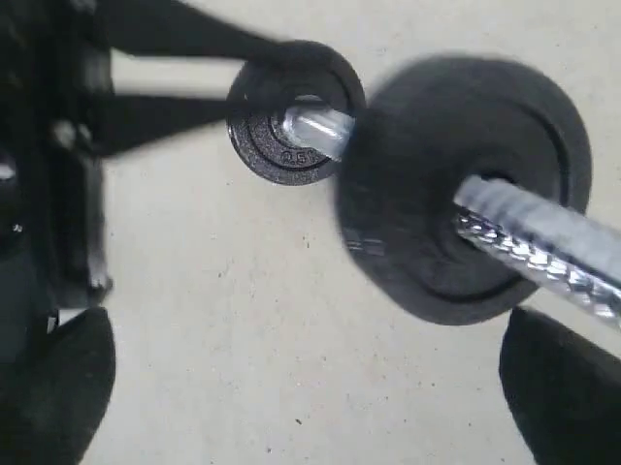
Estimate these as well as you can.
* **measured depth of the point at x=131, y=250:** 42.0 centimetres
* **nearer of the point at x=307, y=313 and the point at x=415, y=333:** the point at x=415, y=333
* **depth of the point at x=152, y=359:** 35.3 centimetres
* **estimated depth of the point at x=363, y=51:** 37.5 centimetres
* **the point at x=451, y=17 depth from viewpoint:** 34.4 centimetres
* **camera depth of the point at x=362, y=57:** 37.3 centimetres
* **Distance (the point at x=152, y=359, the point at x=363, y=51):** 28.3 centimetres
